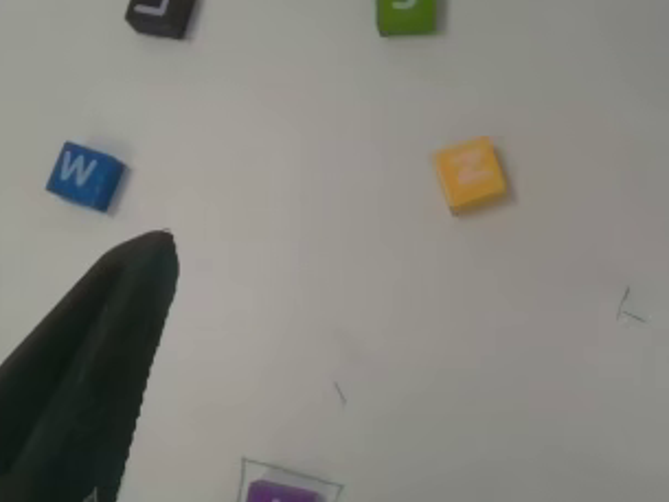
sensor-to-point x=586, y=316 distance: 34 cm
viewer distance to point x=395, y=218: 37 cm
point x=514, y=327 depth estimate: 35 cm
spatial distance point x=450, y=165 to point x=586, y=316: 10 cm
